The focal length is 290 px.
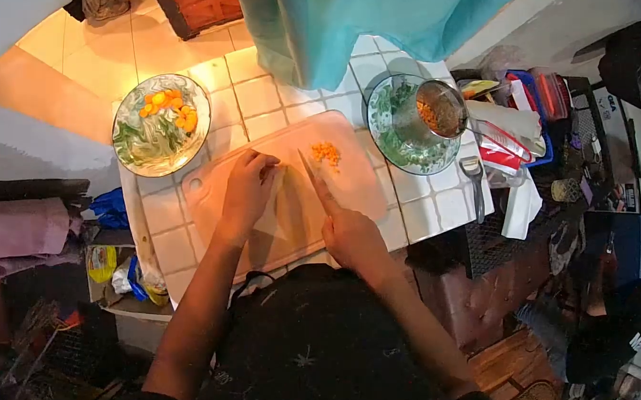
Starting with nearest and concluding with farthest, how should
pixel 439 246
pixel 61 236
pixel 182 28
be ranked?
pixel 61 236
pixel 439 246
pixel 182 28

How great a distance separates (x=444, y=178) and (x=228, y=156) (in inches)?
17.61

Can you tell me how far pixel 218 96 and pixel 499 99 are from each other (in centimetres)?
73.3

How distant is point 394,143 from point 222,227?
374 millimetres

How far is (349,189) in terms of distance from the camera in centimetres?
55.3

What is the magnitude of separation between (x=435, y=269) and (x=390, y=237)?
72.3 cm

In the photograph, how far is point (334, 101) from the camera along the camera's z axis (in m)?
0.573

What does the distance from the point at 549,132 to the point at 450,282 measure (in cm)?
71.0

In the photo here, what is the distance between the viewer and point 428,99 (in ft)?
1.934

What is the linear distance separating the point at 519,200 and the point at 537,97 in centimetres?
37.9

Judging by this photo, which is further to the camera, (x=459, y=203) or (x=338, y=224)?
(x=459, y=203)

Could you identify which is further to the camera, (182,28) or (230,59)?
(182,28)

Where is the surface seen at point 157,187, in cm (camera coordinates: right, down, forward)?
(-32.0, -2.9, 51.5)

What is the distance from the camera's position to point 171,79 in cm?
50.1

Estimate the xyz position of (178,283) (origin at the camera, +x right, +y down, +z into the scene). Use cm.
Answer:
(-27.4, 16.2, 50.6)

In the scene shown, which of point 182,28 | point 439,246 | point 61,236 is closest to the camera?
point 61,236

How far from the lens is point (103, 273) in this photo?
74.7 cm

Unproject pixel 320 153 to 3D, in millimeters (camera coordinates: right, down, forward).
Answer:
(1, -88, 551)

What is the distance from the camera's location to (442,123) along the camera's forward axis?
585 mm

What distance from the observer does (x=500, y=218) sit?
2.609 ft

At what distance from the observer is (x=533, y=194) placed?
761 mm

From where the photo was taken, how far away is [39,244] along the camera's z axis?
395 millimetres
